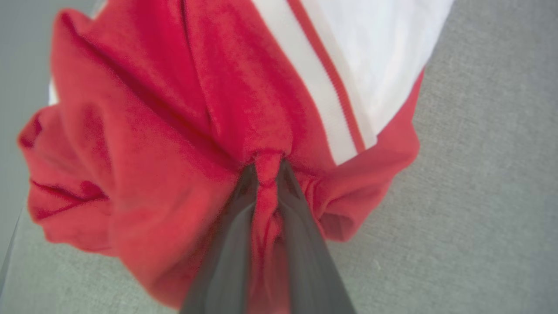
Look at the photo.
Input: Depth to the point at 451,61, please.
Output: 11.1 cm
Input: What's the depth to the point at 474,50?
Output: 11.1 cm
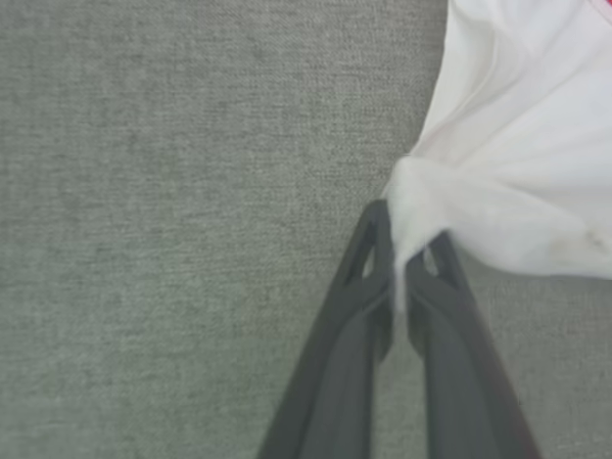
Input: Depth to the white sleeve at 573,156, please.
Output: 12.3 cm
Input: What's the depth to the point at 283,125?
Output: 13.5 cm
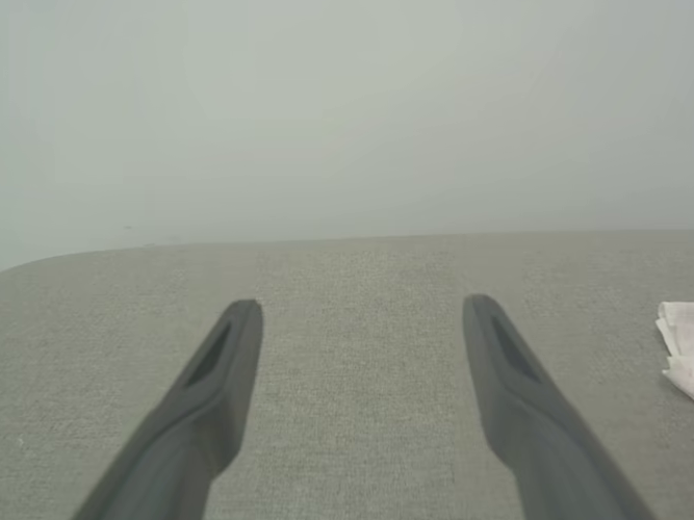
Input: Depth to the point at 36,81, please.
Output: 65.0 cm
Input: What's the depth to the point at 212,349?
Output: 9.1 cm
